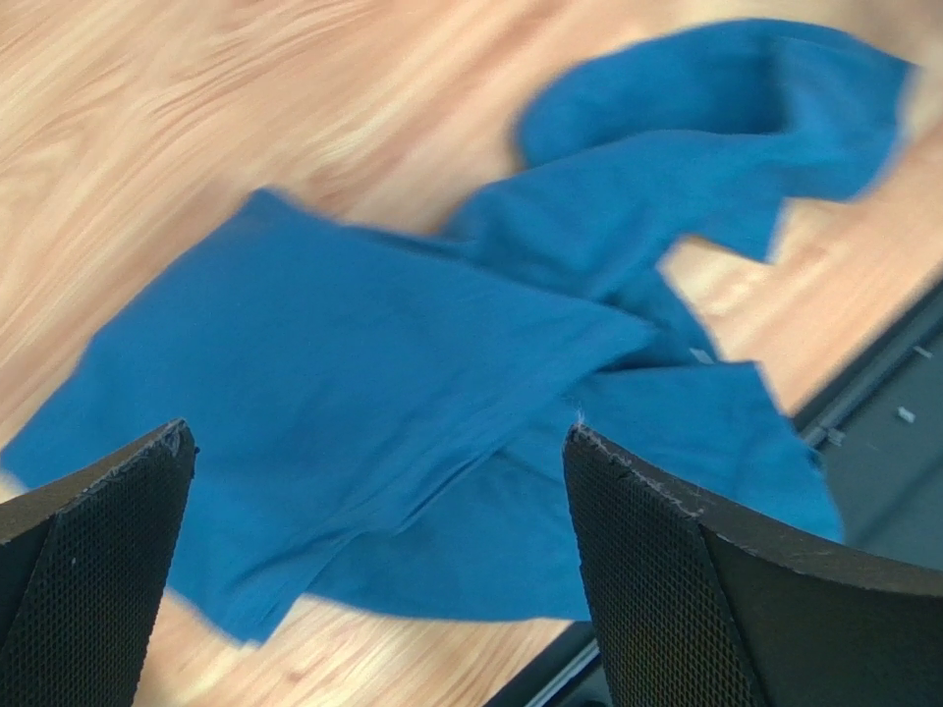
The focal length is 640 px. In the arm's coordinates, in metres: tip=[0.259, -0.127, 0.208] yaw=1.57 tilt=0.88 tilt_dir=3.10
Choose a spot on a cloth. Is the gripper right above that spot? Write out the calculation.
Cloth: at (363, 369)
Where the gripper would land: (364, 397)
Offset right in the image ≈ -0.001 m
Offset up in the image ≈ 0.014 m
Image right, in the arm's axes = (cos(yaw), sin(yaw)) = (cos(1.57), sin(1.57)) = (0.001, 1.000)
Image up, in the arm's axes = (-sin(yaw), cos(yaw)) = (-1.000, 0.001)
Move = offset right × image right + offset up × image up = -0.001 × (0.001, 1.000) + 0.014 × (-1.000, 0.001) = (-0.014, -0.001) m
New position = tip + move = (0.259, -0.127) + (-0.014, -0.001) = (0.245, -0.128) m
Length of the move = √((-0.014)² + (-0.001)²) = 0.014 m
Lined up (within 0.02 m)? 0.014 < 0.02, so yes
